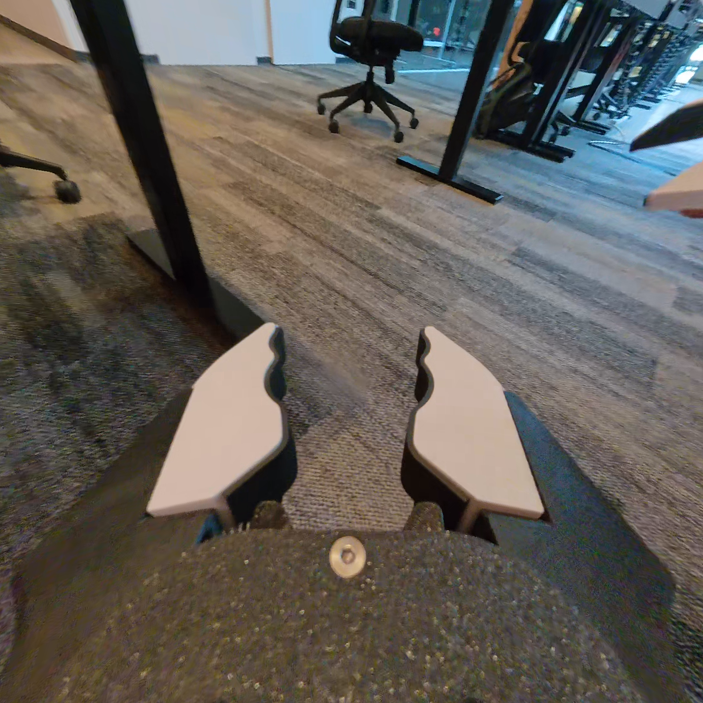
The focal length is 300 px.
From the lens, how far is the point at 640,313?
0.93 meters

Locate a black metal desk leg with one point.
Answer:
(142,154)

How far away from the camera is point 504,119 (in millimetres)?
2048

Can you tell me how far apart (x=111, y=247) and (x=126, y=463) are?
1051mm

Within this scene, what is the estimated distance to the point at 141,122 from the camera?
0.50 metres

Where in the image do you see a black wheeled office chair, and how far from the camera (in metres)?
(367, 46), 1.568 metres

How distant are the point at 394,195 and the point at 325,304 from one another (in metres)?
0.79

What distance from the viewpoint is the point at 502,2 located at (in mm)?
1017

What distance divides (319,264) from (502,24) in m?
1.10

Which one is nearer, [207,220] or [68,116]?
[207,220]

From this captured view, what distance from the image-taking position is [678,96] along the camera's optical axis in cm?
379.4

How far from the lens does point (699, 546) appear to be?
507mm

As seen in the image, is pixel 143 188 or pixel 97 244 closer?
pixel 143 188

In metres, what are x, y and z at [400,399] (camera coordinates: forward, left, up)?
(0.629, -0.103, -0.101)

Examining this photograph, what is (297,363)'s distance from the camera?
0.66 m

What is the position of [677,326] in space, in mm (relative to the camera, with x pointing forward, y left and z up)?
(902, -986, 75)

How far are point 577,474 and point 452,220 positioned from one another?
132.0 cm

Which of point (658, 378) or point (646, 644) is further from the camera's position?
point (658, 378)

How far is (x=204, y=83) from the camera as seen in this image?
2.23m
